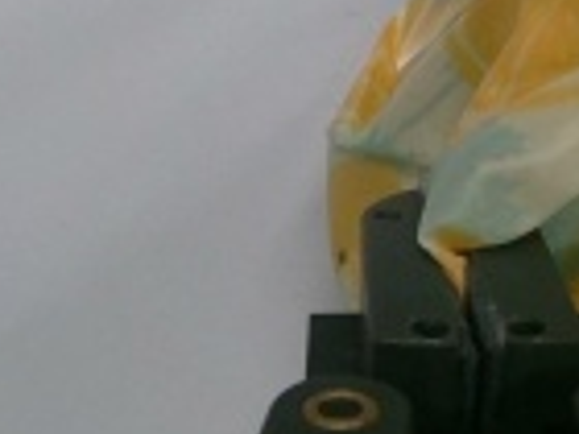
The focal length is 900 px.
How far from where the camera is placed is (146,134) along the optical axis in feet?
0.538

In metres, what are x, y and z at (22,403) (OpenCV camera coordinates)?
(-0.042, 0.029, 0.145)

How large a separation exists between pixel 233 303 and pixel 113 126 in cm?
4.2

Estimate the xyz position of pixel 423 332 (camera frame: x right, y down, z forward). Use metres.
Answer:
(0.013, 0.011, 0.084)

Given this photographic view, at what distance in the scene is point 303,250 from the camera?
15.2cm

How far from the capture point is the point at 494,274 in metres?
0.090

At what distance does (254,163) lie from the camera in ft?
0.524

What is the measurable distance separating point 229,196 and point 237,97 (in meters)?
0.020

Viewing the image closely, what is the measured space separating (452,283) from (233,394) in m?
0.060

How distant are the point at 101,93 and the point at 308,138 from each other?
40mm

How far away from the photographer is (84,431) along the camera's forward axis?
5.59 inches

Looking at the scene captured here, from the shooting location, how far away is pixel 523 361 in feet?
0.254

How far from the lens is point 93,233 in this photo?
15.7 centimetres

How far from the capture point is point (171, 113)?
0.544 ft

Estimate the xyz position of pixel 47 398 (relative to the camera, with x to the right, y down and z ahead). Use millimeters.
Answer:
(-38, 29, 145)

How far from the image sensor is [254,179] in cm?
15.9
